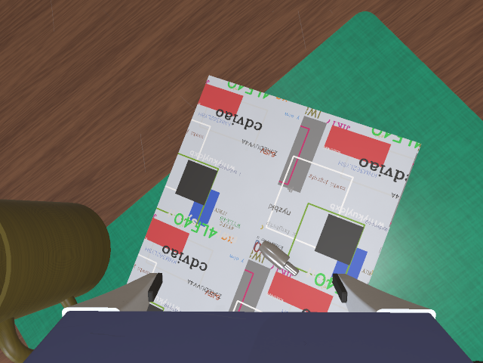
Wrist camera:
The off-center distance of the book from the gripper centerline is 0.021 meters to the right.
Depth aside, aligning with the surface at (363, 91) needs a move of 0.090 meters to the right and 0.091 meters up.
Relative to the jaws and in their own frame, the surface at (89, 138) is 0.142 meters to the left, 0.052 meters up and 0.155 meters forward.
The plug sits 0.238 meters from the camera.
